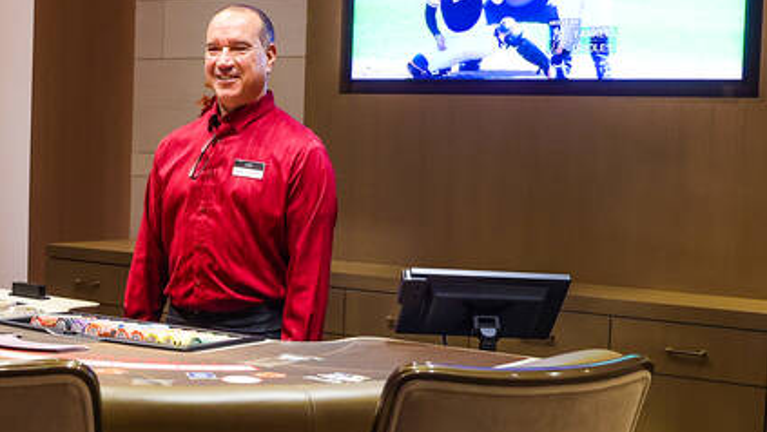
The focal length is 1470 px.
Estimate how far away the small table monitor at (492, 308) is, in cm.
327.5
